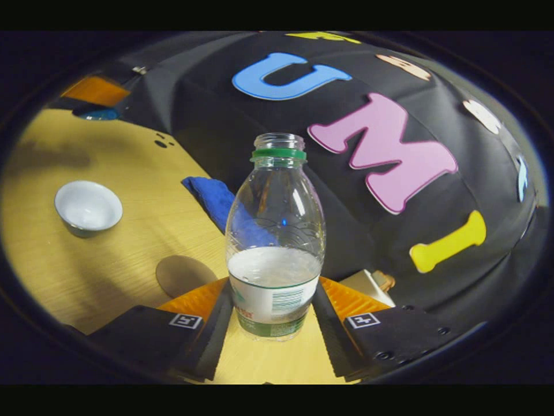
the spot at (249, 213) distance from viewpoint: 4.0 in
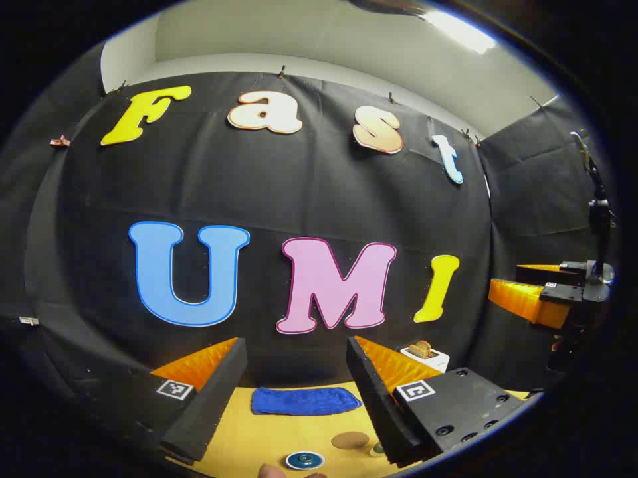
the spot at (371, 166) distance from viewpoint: 24.8 in
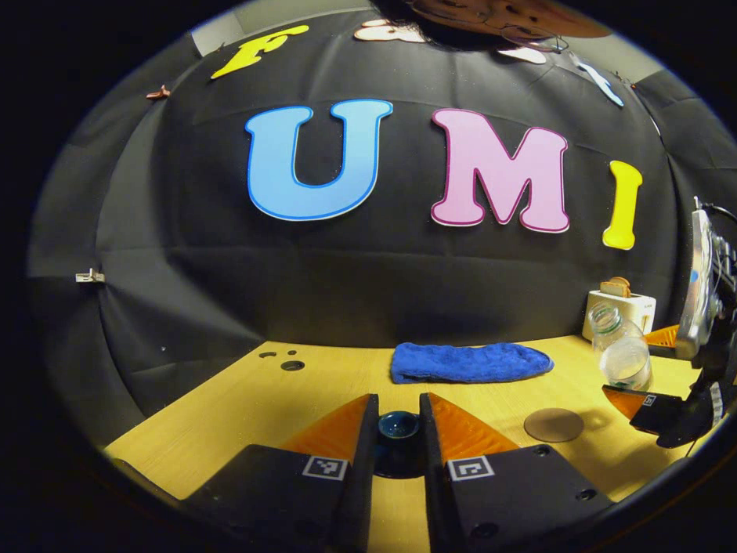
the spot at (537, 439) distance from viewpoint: 8.2 in
